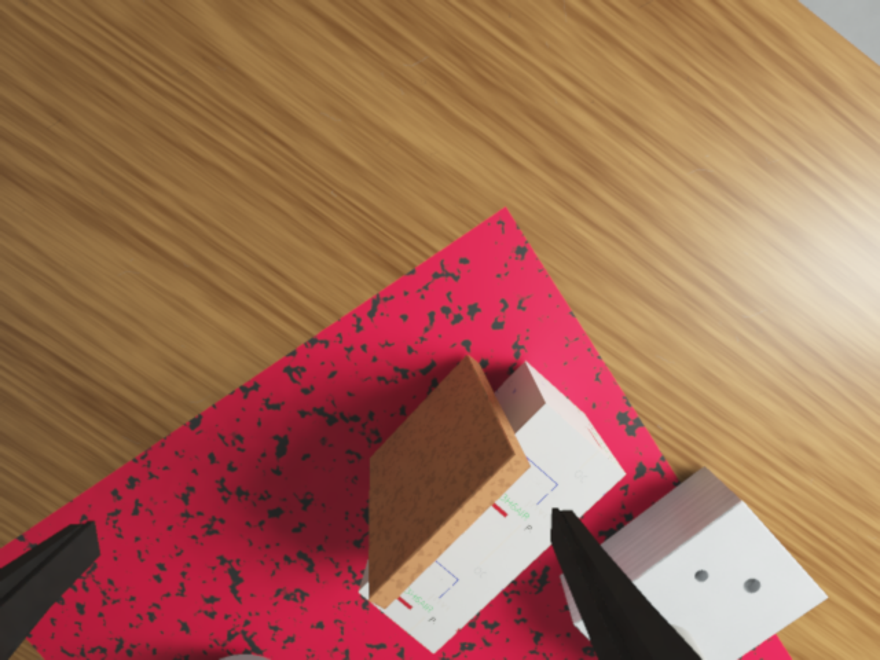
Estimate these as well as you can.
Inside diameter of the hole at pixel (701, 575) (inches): 0.2
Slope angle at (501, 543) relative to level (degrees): 0
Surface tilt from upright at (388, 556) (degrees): 13
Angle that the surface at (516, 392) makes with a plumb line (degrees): 0
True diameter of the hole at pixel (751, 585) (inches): 0.3
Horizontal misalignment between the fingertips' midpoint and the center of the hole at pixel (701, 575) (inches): 5.8
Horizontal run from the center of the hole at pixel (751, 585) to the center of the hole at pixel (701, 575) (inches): 0.8
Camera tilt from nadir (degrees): 11
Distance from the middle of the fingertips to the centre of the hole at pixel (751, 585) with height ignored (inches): 6.6
